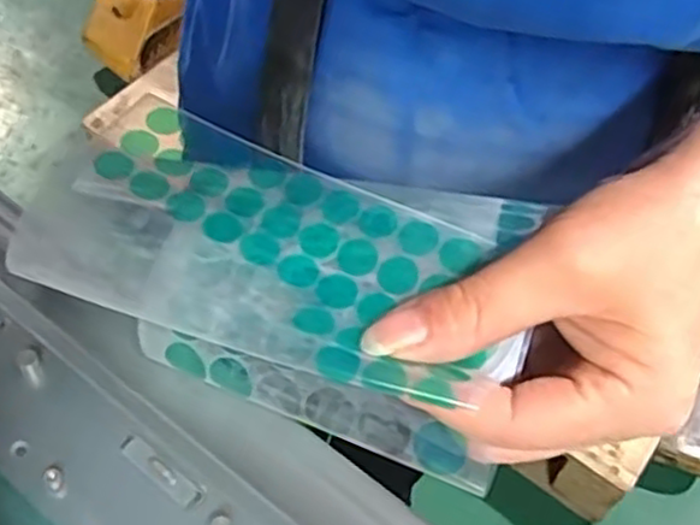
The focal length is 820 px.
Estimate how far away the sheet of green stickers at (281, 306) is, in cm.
24.7
